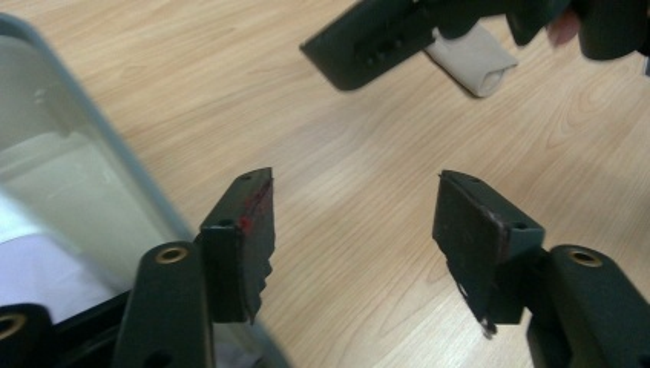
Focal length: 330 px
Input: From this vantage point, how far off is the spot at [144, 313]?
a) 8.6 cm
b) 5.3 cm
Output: b
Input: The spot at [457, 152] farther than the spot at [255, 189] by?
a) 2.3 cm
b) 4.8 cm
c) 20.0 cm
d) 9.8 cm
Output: c
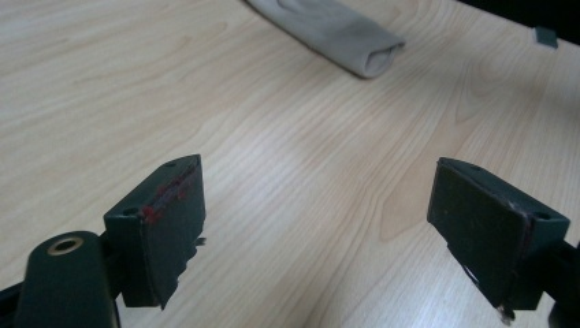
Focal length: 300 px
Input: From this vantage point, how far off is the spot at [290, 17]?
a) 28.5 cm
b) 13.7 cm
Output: a
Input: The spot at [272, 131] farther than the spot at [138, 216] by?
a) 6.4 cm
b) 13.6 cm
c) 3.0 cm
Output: b
